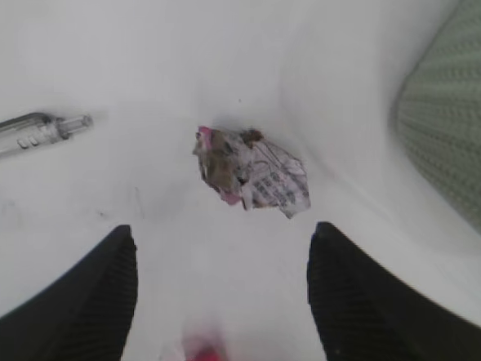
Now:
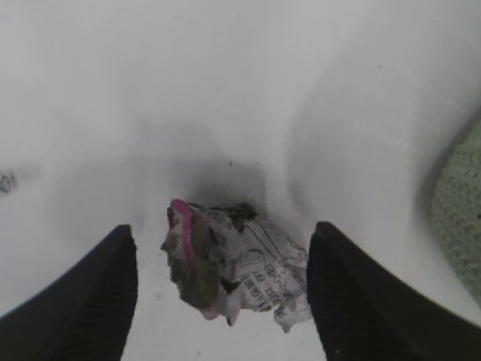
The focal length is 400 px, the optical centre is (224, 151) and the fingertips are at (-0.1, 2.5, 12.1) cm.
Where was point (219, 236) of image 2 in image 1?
[233, 148]
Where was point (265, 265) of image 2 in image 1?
[271, 173]
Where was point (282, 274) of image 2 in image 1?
[284, 179]
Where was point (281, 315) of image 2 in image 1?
[284, 206]
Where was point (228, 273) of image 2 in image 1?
[243, 176]
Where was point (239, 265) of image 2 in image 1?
[251, 172]
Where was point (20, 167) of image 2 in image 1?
[94, 110]
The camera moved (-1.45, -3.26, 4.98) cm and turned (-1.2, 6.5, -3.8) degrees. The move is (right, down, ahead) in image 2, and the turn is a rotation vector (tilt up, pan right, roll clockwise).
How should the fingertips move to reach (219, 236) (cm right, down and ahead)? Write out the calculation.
Match in image 1: (233, 148)
Lens distortion: small
With the camera's turn undone = (233, 148) rotated by (1.2, -6.5, 3.8) degrees = (188, 139)
Shift in y = 139 - 236 = -97 px
Pixels from centre = 139 - 151 = -12 px
Depth = (focal length * move down - pixels from centre * move ahead) / shift = (400 * (-3.26) - (-12) * 4.98) / (-97) = (-1304 - (-59.76)) / (-97) = -1244.24 / (-97) = 12.8 cm
Right of the camera = (x - centre x) * depth / focal length = (219 - 224) * 12.8 / 400 = -0.2 cm
Down from the camera = (y - centre y) * depth / focal length = (236 - 151) * 12.8 / 400 = 2.7 cm
From the fingertips = (right, down, depth) - fingertips = (-0.2, 2.7, 12.8) - (-0.1, 2.5, 12.1) = (-0.1, 0.2, 0.7) cm
Between the fingers? maybe
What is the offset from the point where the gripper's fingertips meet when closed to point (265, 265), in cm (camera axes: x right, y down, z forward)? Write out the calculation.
Match in image 1: (271, 173)
Lens distortion: small
With the camera's turn undone = (271, 173) rotated by (1.2, -6.5, 3.8) degrees = (224, 166)
Shift in y = 166 - 265 = -99 px
Pixels from centre = 166 - 151 = 15 px
Depth = (focal length * move down - pixels from centre * move ahead) / shift = (400 * (-3.26) - 15 * 4.98) / (-99) = (-1304 - 74.7) / (-99) = -1378.7 / (-99) = 13.9 cm
Right of the camera = (x - centre x) * depth / focal length = (265 - 224) * 13.9 / 400 = 1.4 cm
Down from the camera = (y - centre y) * depth / focal length = (265 - 151) * 13.9 / 400 = 4.0 cm
From the fingertips = (right, down, depth) - fingertips = (1.4, 4.0, 13.9) - (-0.1, 2.5, 12.1) = (1.5, 1.5, 1.8) cm
Between the fingers? no
